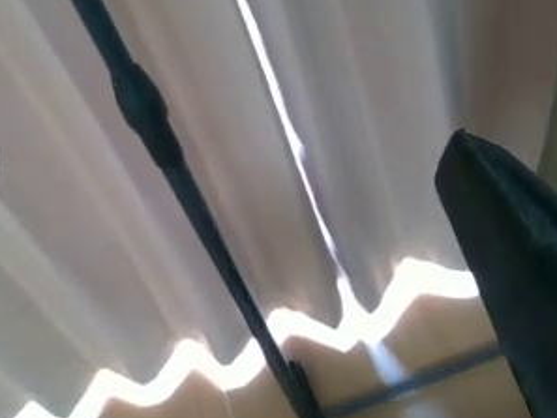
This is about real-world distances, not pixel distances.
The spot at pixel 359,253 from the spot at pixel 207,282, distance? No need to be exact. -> Roughly 10 inches.
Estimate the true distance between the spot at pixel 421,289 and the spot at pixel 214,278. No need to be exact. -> About 16 inches.
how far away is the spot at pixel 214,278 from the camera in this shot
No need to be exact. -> Maybe 40 inches.
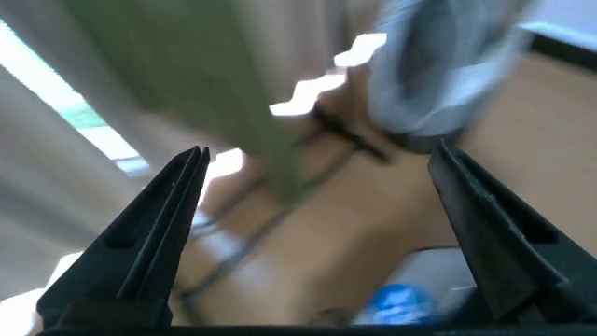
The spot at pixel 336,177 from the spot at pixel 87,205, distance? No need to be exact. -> Roughly 29 inches.
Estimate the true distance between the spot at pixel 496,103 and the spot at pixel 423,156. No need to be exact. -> About 14 inches.
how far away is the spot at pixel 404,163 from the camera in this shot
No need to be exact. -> Maybe 38 inches.
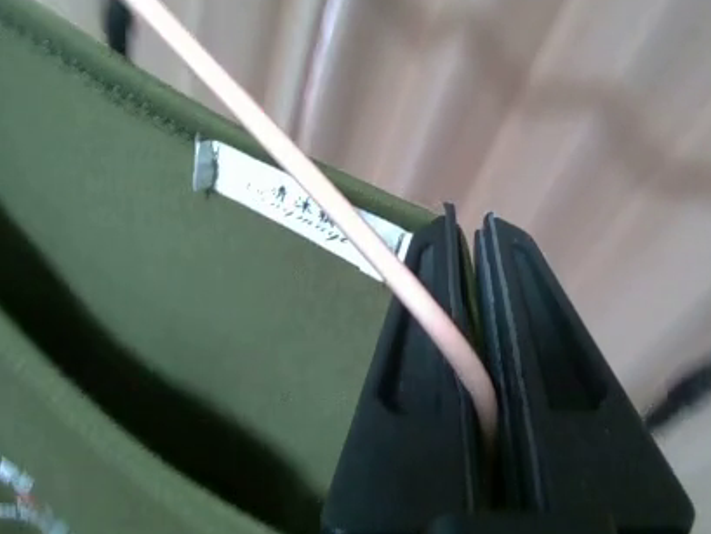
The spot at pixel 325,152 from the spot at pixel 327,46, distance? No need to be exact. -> Roughly 6 inches.
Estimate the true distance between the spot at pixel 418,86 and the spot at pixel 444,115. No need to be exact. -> About 2 inches.
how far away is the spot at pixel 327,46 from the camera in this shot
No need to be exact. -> Maybe 30 inches.
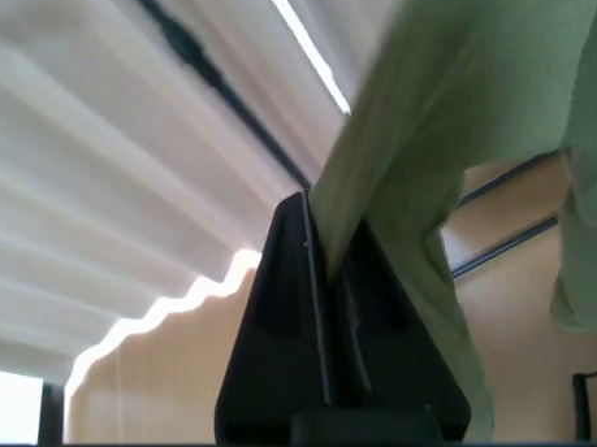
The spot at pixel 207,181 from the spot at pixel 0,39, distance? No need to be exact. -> Roughly 19 inches.
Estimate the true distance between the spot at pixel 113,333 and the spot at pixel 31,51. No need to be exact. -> About 41 inches.
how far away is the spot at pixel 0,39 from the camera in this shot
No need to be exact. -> Maybe 25 inches.
